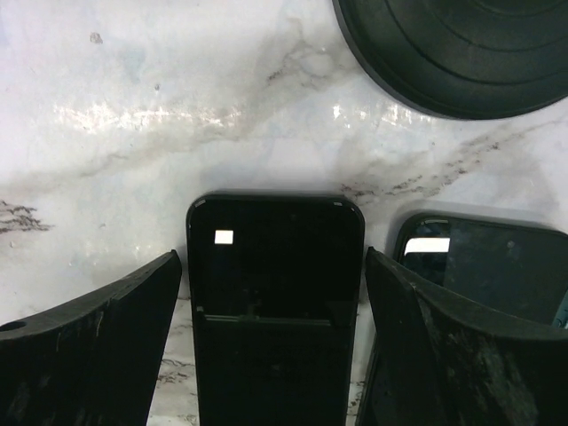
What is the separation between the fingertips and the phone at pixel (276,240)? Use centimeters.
1.2 cm.
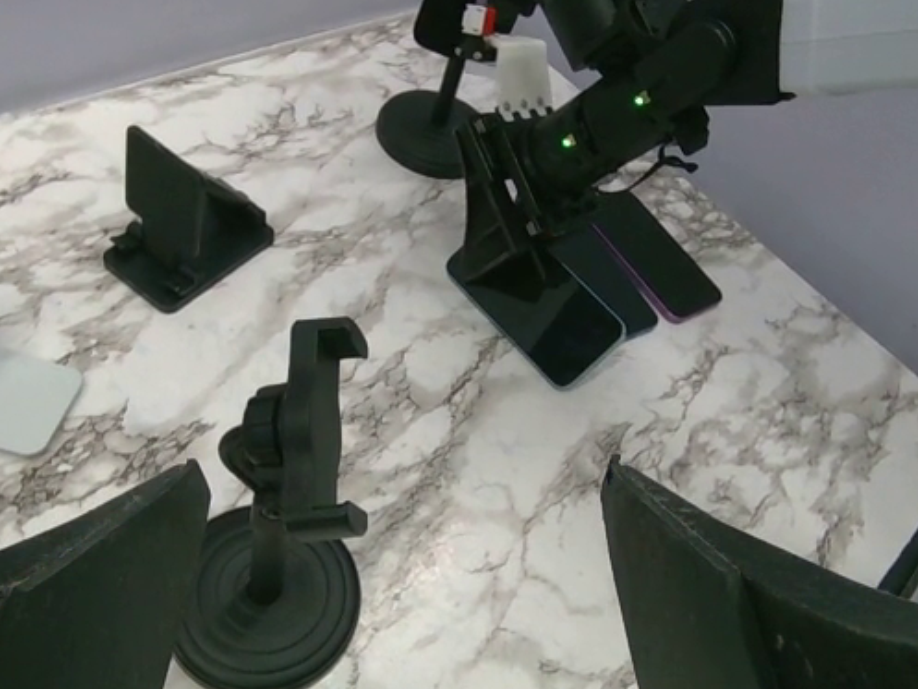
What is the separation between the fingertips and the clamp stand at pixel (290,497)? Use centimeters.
9.9 cm.
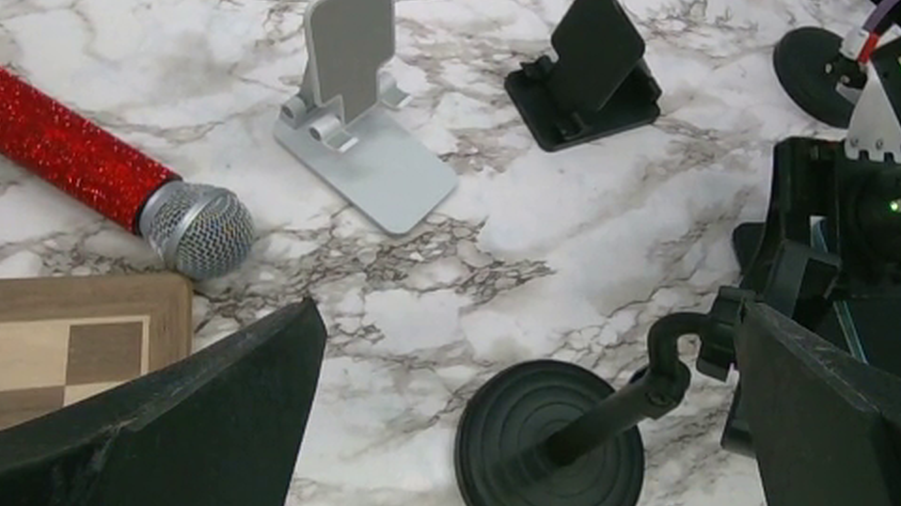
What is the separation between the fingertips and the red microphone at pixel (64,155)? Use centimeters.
34.7 cm.
